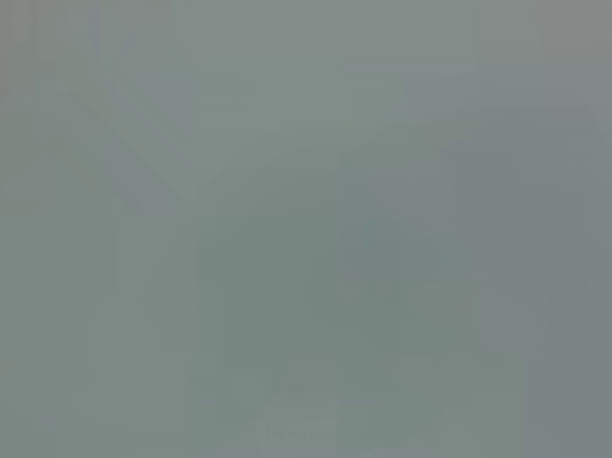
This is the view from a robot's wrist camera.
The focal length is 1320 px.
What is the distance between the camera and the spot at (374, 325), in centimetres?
42.1cm

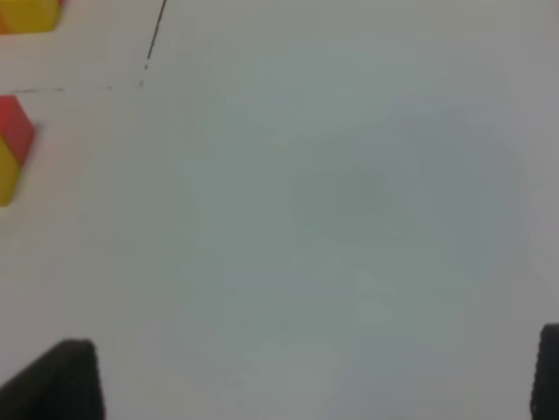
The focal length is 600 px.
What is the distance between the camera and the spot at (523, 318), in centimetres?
36.0cm

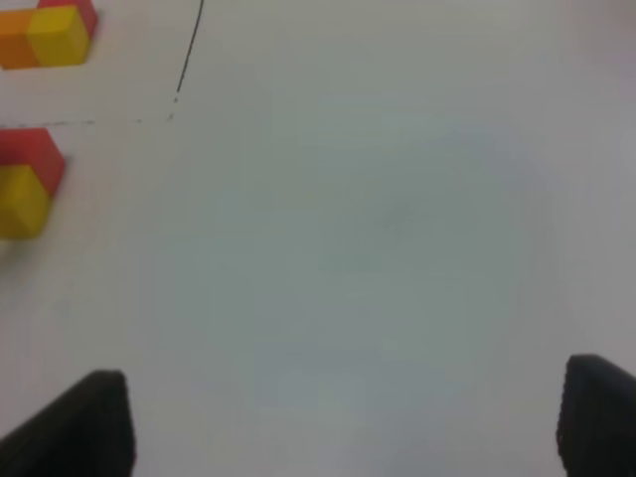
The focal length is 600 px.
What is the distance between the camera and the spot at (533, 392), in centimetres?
34.7cm

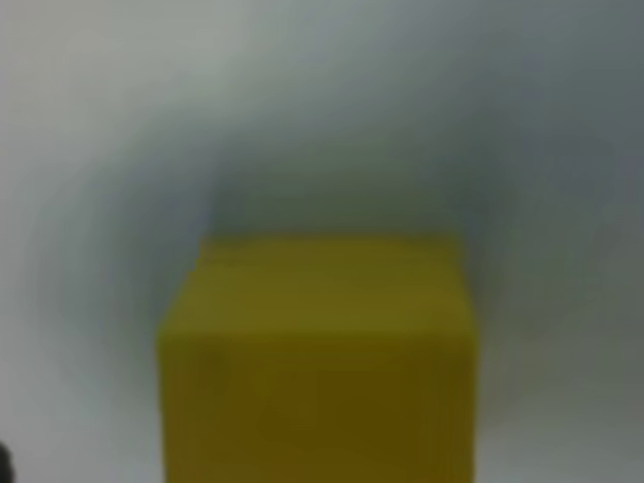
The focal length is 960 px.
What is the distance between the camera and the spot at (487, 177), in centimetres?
14.8cm

